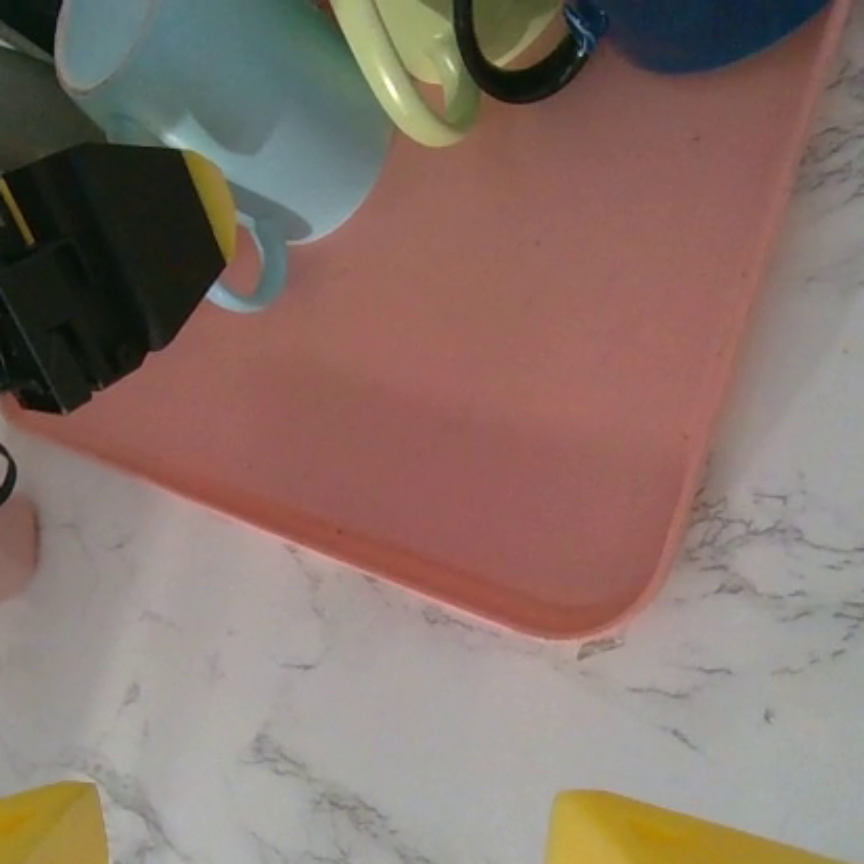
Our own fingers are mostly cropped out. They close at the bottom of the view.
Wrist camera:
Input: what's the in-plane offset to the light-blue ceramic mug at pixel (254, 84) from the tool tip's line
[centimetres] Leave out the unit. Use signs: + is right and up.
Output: (-2.5, 8.6)
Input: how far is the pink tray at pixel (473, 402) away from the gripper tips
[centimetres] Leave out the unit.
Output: 20.8
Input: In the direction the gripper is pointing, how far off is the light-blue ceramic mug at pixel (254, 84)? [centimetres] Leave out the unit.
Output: 23.3
